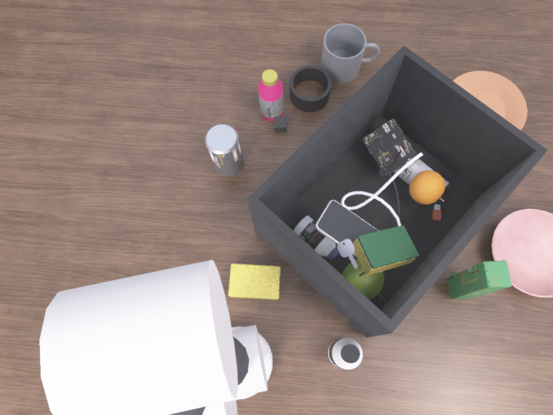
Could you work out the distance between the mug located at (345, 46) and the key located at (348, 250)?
527 millimetres
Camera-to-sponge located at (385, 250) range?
756 millimetres
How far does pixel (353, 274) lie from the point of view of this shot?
823 millimetres
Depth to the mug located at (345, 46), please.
1045 millimetres
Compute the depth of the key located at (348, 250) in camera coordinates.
769 millimetres
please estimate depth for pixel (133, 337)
269 millimetres
